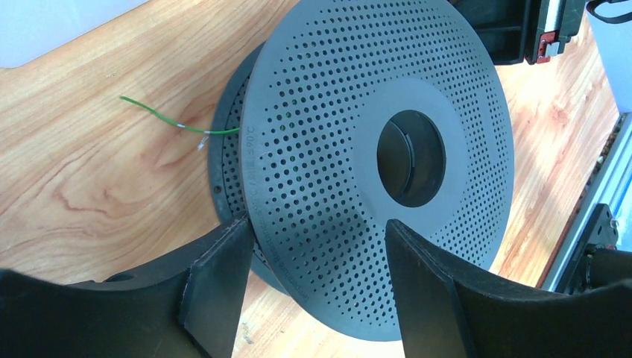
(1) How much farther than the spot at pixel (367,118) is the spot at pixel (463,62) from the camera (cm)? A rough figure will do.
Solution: about 4 cm
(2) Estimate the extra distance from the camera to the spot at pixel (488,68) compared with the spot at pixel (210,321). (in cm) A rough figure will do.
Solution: about 12 cm
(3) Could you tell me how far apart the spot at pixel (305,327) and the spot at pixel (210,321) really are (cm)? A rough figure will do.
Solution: about 14 cm
